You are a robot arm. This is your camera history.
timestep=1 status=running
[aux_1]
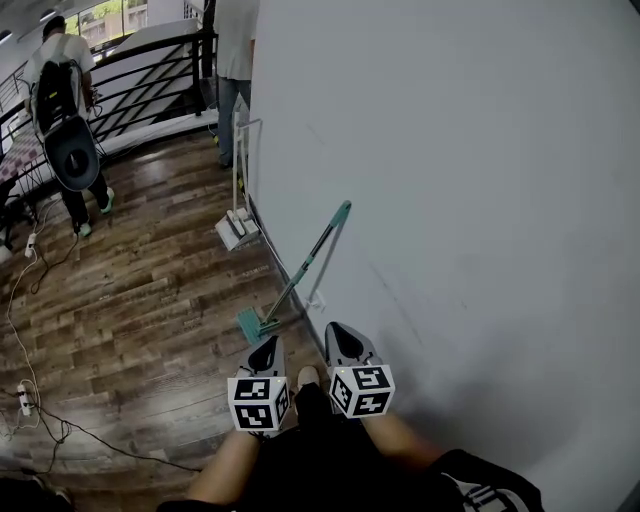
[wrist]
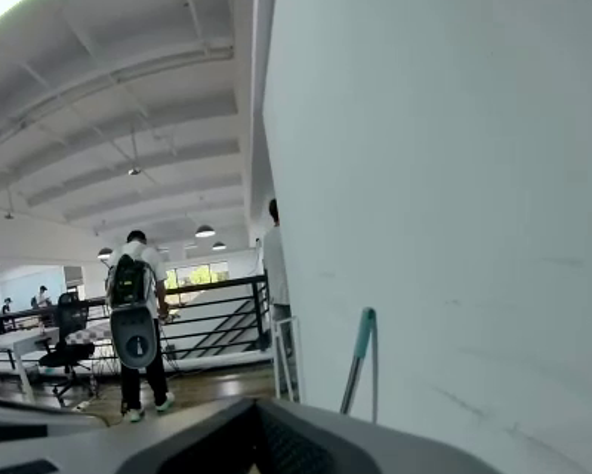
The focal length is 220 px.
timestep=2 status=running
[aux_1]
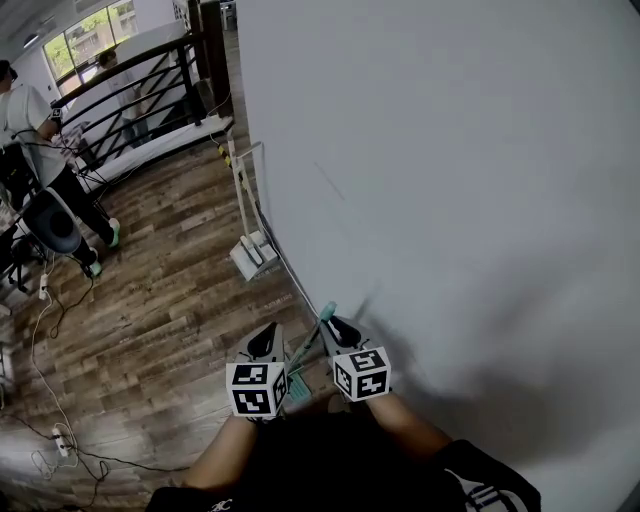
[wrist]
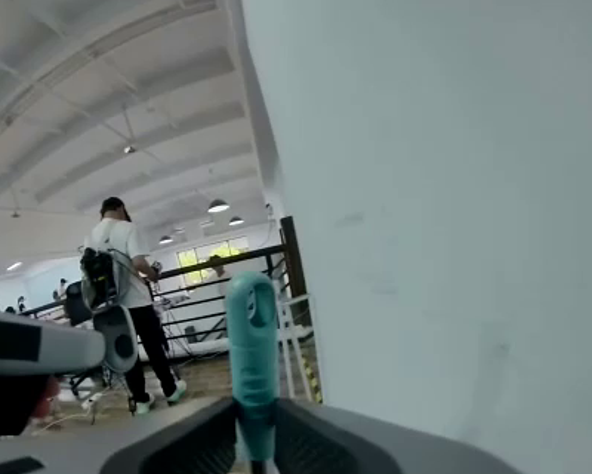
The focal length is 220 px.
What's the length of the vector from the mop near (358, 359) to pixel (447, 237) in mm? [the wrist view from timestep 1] 266
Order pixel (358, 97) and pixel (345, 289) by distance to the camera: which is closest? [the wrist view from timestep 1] pixel (358, 97)
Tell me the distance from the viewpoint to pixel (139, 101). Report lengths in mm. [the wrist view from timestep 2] 2661
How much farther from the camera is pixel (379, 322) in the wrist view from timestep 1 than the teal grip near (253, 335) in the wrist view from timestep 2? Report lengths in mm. 282
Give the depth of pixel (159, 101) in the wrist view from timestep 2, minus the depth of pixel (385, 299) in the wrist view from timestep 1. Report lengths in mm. 2480
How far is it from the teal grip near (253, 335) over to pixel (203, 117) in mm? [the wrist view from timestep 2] 4471
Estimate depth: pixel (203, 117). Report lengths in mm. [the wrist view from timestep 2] 3655
